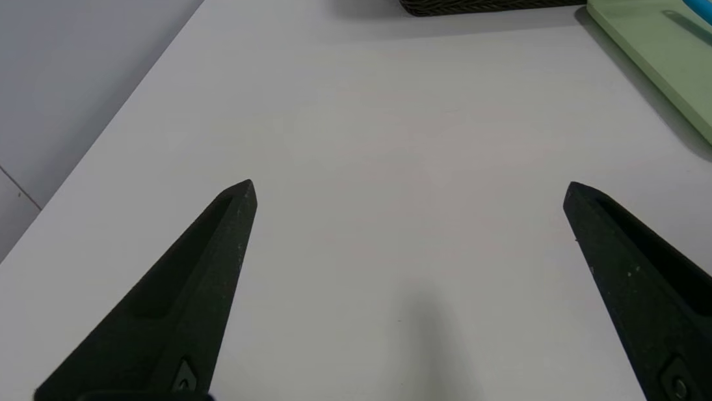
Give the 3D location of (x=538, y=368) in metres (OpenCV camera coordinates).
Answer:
(0.077, 0.070, 0.171)

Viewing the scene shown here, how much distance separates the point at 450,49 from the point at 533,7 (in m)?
0.120

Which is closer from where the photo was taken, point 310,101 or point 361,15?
point 310,101

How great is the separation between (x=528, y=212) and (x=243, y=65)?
0.980 ft

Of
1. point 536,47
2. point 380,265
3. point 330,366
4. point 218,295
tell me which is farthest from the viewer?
point 536,47

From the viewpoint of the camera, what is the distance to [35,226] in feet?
0.904

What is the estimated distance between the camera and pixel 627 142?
262mm

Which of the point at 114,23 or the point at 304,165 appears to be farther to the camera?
the point at 114,23

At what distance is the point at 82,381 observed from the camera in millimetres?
63

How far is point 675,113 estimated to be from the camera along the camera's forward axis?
276mm

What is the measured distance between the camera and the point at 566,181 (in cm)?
24.4

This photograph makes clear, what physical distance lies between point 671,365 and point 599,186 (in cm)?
18.8

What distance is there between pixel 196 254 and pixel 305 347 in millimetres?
117

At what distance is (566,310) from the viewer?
187 mm

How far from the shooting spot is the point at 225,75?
393 millimetres

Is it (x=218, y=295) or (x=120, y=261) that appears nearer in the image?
(x=218, y=295)

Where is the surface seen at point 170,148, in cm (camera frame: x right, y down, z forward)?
(-13.8, -3.8, 31.9)

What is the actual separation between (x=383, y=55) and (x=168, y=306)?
350 mm

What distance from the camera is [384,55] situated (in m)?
0.384

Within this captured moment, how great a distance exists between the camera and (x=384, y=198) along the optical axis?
0.833 feet

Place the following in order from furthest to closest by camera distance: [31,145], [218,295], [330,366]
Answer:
[31,145], [330,366], [218,295]

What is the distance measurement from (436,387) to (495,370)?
0.026m

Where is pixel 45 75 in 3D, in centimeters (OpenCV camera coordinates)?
(-23.1, -9.3, 32.1)
